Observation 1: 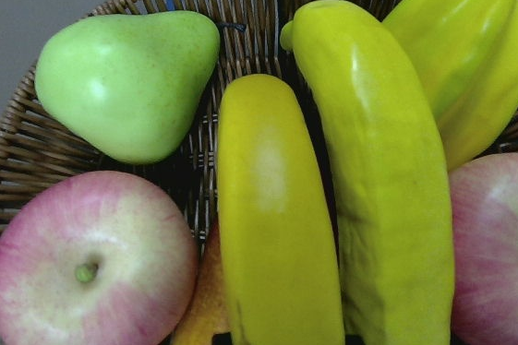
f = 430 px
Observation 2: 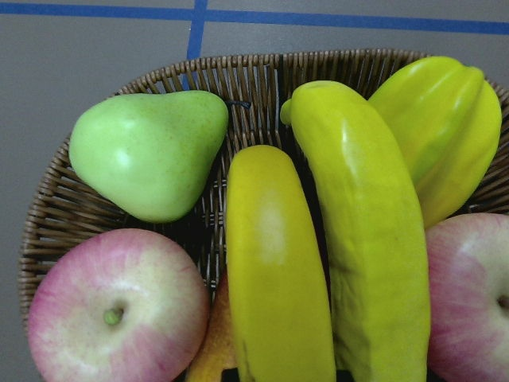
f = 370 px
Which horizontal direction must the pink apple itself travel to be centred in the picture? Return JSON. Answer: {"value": "right"}
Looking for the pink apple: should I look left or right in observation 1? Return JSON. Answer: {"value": "left"}
